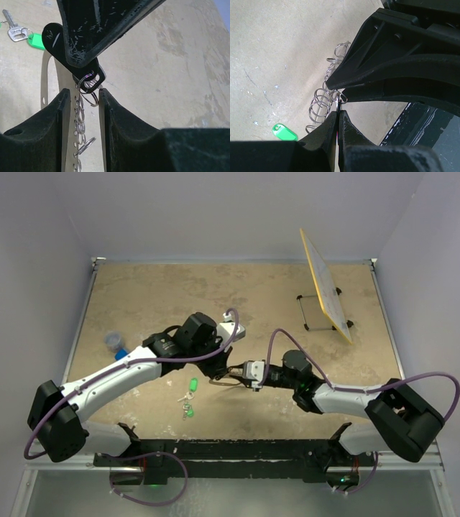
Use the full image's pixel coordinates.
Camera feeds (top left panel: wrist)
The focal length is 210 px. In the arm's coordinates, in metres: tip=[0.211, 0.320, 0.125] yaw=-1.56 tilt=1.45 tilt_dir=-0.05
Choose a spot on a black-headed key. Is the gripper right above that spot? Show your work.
Black-headed key: pixel (93, 79)
Where the gripper would land: (84, 91)
Error right in the image ≈ -0.002 m
Error up in the image ≈ 0.000 m
Image right, in the arm's axes = (cos(yaw), sin(yaw)) = (cos(-1.56), sin(-1.56)) = (0.011, -1.000)
Image up, in the arm's axes = (-sin(yaw), cos(yaw)) = (1.000, 0.011)
Move = error right * image right + error up * image up = -0.002 * (0.011, -1.000) + 0.000 * (1.000, 0.011) = (0.000, 0.002) m
Goal = tip + move = (0.211, 0.320) + (0.000, 0.002) = (0.211, 0.322) m
Distance to move = sqrt(0.000^2 + 0.002^2) = 0.002 m
Lined up (within 0.02 m)? 0.002 < 0.02, so yes
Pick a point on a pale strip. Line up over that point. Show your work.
Pale strip: pixel (65, 78)
Where the gripper would land: (84, 91)
Error right in the image ≈ -0.014 m
Error up in the image ≈ 0.009 m
Image right, in the arm's axes = (cos(yaw), sin(yaw)) = (cos(-1.56), sin(-1.56)) = (0.011, -1.000)
Image up, in the arm's axes = (-sin(yaw), cos(yaw)) = (1.000, 0.011)
Move = error right * image right + error up * image up = -0.014 * (0.011, -1.000) + 0.009 * (1.000, 0.011) = (0.009, 0.014) m
Goal = tip + move = (0.211, 0.320) + (0.009, 0.014) = (0.220, 0.334) m
Distance to move = sqrt(0.009^2 + 0.014^2) = 0.017 m
Lined up already (within 0.02 m)? 0.017 < 0.02, so yes
